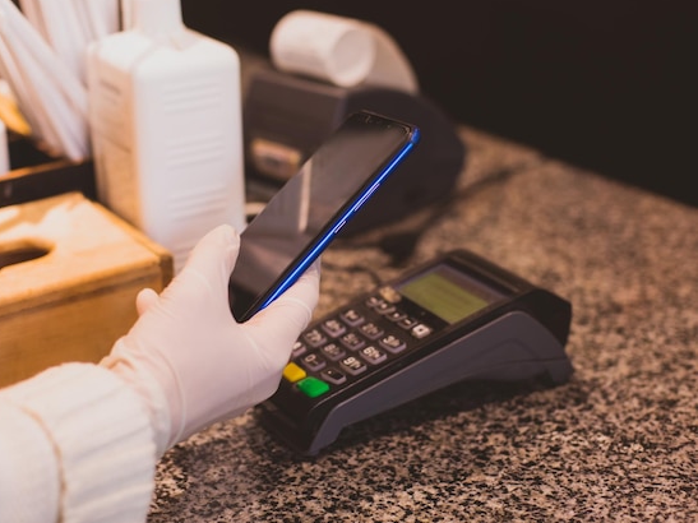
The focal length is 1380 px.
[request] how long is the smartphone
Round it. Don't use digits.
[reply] Fifteen centimetres.
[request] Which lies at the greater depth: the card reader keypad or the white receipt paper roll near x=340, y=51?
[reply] The white receipt paper roll.
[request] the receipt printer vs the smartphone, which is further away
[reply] The receipt printer.
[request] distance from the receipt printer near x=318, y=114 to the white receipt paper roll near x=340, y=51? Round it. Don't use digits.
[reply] Five centimetres.
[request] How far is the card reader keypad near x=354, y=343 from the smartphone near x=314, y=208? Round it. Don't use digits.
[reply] Nine centimetres.
